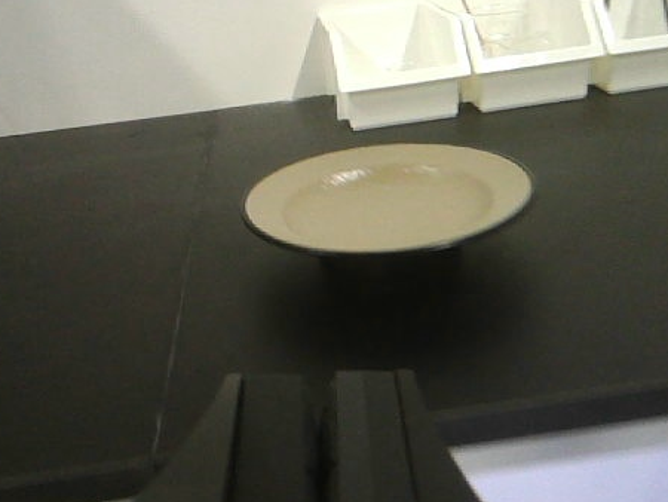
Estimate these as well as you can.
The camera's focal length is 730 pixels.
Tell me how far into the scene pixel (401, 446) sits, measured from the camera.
3.8 inches
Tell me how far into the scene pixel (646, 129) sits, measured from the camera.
30.5 inches
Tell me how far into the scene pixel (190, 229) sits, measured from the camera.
26.3 inches
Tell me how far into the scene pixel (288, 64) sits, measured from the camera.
41.9 inches
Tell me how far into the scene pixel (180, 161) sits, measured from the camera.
33.8 inches
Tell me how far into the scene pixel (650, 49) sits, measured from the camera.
34.3 inches
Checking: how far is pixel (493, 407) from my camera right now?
15.8 inches
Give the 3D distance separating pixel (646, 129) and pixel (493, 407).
19.3 inches
